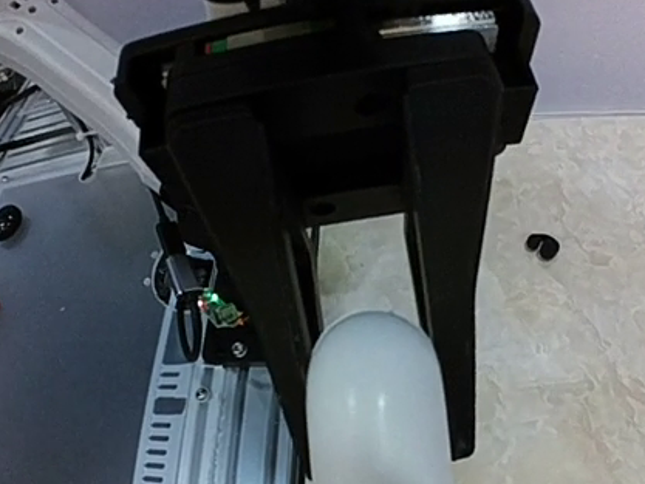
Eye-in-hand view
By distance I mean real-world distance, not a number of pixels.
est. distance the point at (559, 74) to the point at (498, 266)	24.1 centimeters
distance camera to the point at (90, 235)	54.2 centimeters
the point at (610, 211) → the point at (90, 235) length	52.1 centimeters
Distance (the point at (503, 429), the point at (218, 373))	22.1 centimeters
